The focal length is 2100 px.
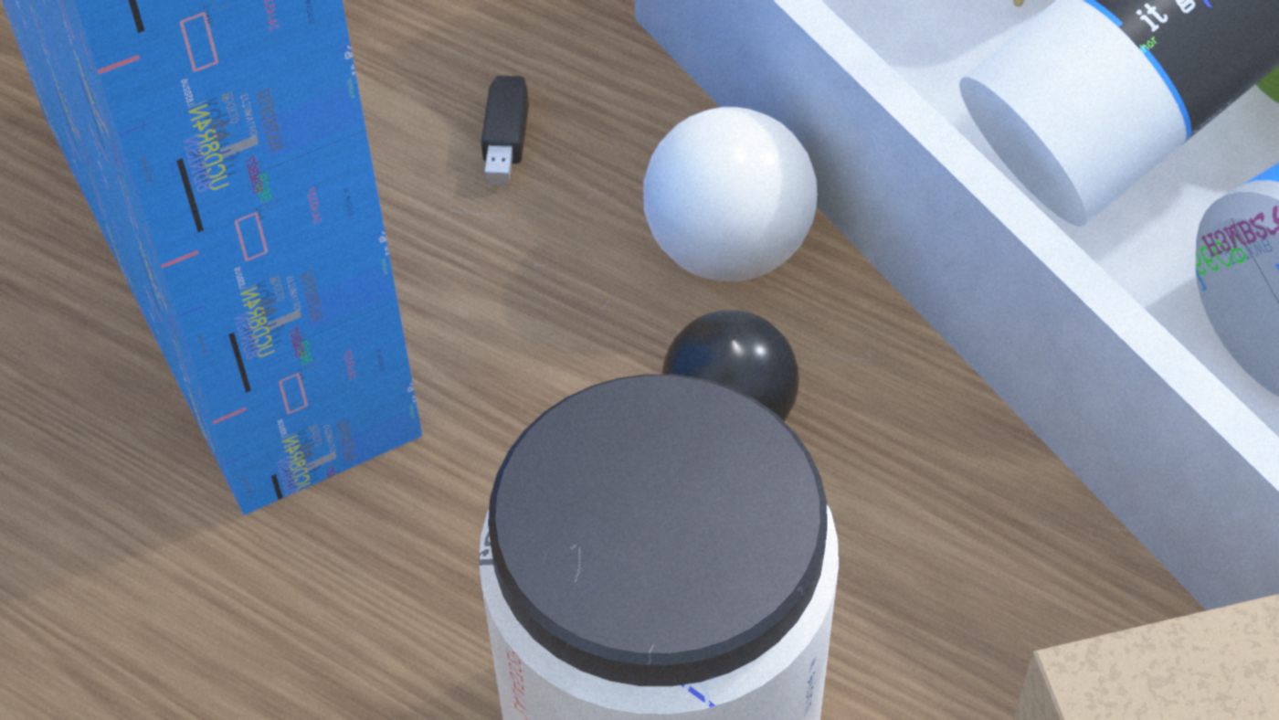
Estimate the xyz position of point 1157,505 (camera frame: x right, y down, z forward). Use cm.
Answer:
(15.3, 4.3, 61.9)

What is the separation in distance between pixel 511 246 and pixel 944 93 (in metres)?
0.165

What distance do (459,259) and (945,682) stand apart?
21.9 cm

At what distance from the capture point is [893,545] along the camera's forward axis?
0.640 meters

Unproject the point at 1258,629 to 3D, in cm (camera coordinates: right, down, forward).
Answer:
(15.7, 6.8, 53.2)

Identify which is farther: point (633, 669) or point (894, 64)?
point (894, 64)

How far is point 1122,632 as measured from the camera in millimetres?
532

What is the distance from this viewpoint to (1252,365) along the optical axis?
0.659m

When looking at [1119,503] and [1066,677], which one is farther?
[1119,503]

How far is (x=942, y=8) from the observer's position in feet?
2.519

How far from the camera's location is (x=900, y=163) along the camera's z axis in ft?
2.139

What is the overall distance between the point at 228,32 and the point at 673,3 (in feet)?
0.873

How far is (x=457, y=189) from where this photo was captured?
725mm

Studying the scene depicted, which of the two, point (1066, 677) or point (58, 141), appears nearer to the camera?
point (1066, 677)

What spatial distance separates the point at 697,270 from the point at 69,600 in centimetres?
22.1

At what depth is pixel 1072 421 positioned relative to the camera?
2.094ft

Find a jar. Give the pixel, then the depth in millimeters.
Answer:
(659, 559), 494 millimeters

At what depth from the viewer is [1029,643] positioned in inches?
24.39
